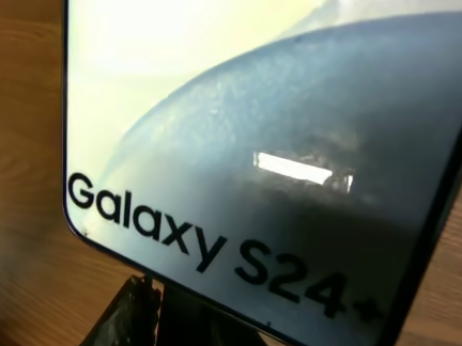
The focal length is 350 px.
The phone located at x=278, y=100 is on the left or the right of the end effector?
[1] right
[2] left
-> [1] right
